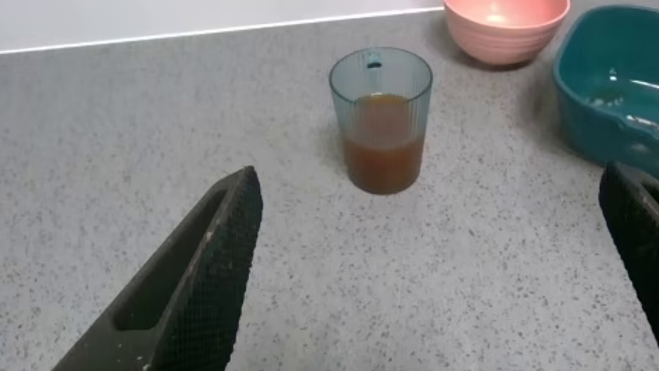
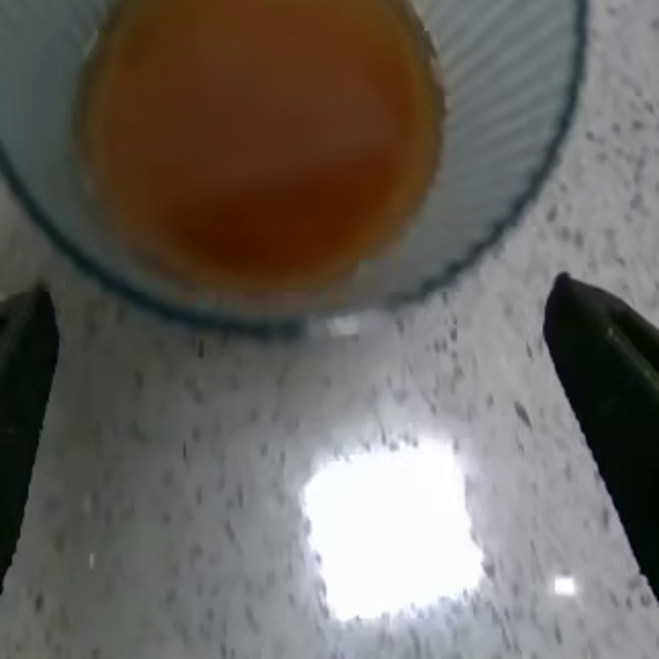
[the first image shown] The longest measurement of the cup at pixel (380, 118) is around 13 centimeters.
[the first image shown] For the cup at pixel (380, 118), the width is 8 centimeters.
